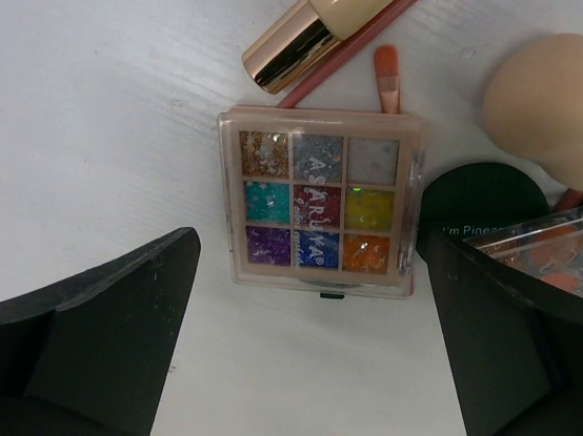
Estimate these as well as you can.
Query: Wiping the photo from its left edge toward its right edge, which gets reached sooner, the beige sponge or the gold cap at (x=294, y=45)?
Result: the gold cap
Query: What sign is the beige sponge's horizontal offset from centre if rightward counts as positive, positive or negative?
Result: positive
Query: In a selfie-style mirrored version of this photo, is the dark green compact on the left side?
Result: yes
Query: Sweeping the dark green compact farther from the nine-colour glitter palette: fingers go on which side of the dark green compact, right or left, in the camera view?
Result: left
Query: Sorting by position in the frame with the lowest in the image listed first, which of the dark green compact or the beige sponge comes first?
Result: the dark green compact
